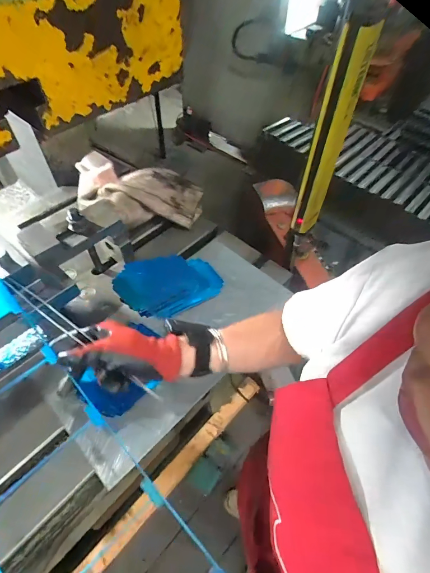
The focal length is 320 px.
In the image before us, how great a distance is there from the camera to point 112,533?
3.455 feet

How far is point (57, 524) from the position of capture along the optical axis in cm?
50.4

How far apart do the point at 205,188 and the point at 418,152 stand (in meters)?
0.892

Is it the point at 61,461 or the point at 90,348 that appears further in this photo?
the point at 61,461

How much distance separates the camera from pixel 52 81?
23.5 centimetres

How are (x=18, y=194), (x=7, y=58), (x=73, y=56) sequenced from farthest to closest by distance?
1. (x=18, y=194)
2. (x=73, y=56)
3. (x=7, y=58)

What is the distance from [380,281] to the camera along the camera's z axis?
27.4 centimetres

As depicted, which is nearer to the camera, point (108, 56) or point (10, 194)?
point (108, 56)

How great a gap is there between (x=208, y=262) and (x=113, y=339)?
379mm

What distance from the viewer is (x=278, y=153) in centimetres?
126.5

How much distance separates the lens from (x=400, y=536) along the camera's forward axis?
196 millimetres

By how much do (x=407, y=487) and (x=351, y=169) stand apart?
1170 millimetres

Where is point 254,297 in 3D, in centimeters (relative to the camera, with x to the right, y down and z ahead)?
(8.5, 2.5, 69.6)

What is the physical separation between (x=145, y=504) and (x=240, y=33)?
205.8 cm

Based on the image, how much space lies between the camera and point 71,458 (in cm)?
53.3

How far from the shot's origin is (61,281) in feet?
1.875

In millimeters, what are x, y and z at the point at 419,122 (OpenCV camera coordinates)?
(729, -583, 1153)

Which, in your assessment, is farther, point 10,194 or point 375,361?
point 10,194

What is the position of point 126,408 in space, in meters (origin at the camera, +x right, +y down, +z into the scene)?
(-0.145, 0.202, 0.534)

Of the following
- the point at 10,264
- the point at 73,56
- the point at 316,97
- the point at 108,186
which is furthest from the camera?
the point at 316,97

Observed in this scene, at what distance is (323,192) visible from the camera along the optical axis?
59.7 centimetres

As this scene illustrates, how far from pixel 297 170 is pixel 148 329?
1.035 m

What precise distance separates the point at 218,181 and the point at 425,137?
0.835 metres
